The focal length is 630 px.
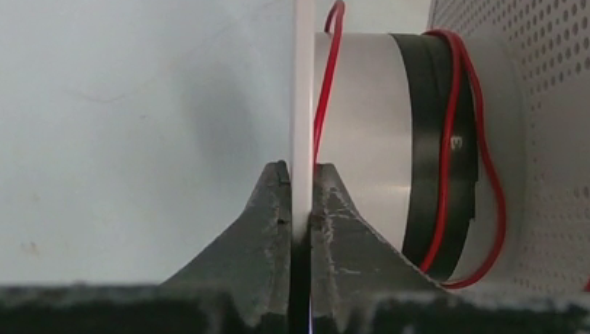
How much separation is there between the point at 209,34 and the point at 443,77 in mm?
269

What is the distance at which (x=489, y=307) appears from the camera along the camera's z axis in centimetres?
3.5

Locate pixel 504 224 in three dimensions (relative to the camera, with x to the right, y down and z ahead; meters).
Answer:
(0.056, 0.015, 0.167)

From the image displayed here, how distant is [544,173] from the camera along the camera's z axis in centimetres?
15.2

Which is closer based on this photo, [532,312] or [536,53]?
[532,312]

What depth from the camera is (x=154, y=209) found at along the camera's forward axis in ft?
1.302

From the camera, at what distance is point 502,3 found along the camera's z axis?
0.173m

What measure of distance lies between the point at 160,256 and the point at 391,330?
0.370m

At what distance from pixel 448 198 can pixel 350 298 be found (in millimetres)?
99

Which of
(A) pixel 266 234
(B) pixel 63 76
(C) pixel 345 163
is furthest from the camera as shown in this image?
(B) pixel 63 76

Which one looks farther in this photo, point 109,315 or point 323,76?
point 323,76

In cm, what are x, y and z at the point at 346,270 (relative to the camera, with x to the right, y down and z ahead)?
(0.7, 1.4, 8.5)

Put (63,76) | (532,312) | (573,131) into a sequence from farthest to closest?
1. (63,76)
2. (573,131)
3. (532,312)

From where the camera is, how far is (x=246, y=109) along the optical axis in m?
0.399

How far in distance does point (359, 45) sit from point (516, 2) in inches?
1.75

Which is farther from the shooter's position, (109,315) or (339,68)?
(339,68)

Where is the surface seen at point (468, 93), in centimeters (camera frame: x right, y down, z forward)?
(4.8, -2.0, 16.9)

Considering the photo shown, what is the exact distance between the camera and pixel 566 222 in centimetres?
14.2

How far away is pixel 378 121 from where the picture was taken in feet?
0.543

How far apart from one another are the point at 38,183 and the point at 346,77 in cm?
30.7

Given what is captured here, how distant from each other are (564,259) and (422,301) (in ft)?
0.400

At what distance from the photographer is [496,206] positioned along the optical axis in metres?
0.168

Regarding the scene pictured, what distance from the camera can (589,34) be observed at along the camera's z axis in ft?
0.419
